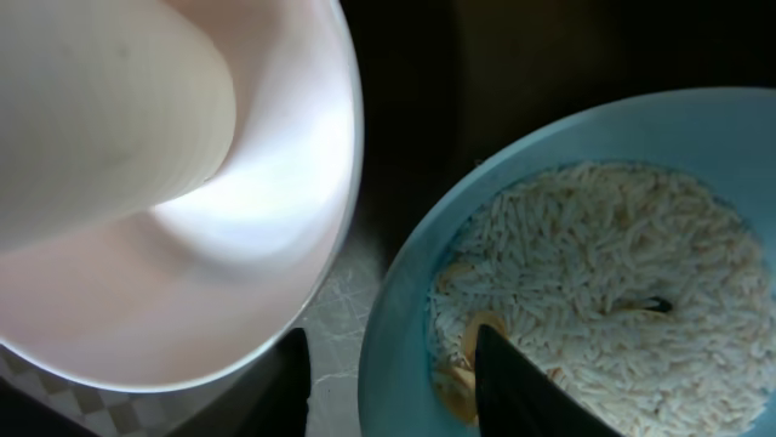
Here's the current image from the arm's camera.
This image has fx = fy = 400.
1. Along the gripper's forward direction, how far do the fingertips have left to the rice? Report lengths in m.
0.022 metres
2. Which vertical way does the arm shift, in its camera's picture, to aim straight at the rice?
up
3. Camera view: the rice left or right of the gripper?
right
